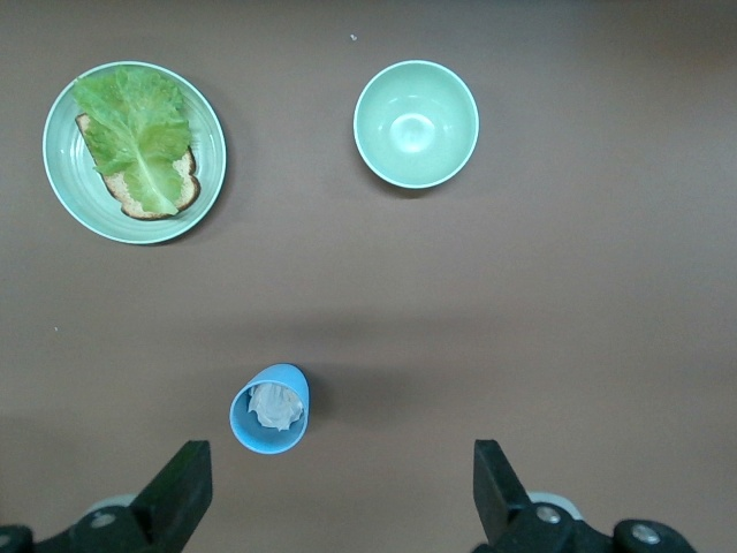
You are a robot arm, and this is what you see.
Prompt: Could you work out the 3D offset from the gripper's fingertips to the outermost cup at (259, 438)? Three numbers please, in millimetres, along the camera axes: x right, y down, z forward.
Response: (-112, 108, 318)

